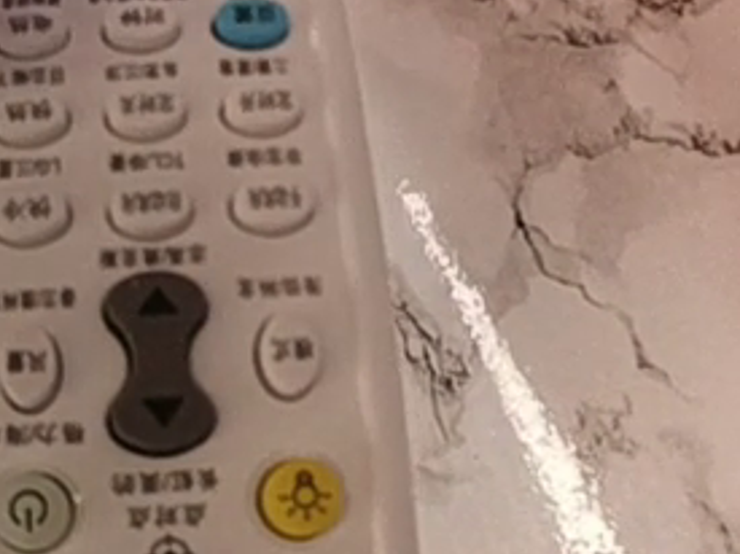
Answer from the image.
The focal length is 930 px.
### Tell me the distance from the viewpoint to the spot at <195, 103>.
It's about 9.6 centimeters away.

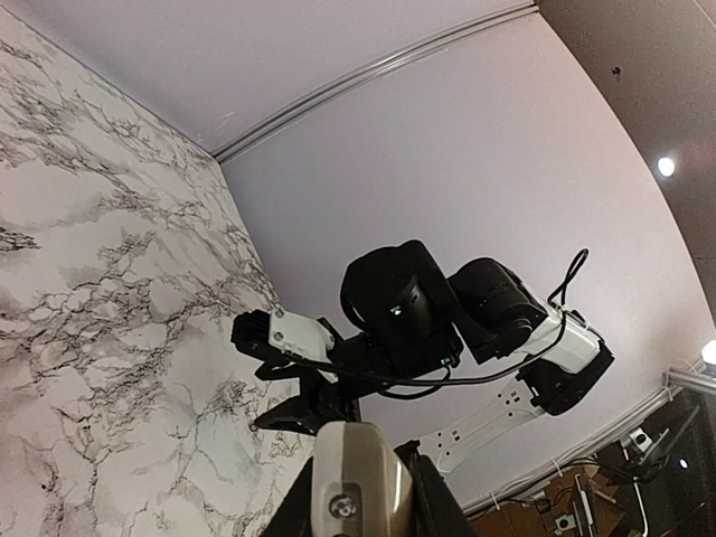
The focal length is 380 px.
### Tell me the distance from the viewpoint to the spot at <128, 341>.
It's about 29.1 centimeters away.

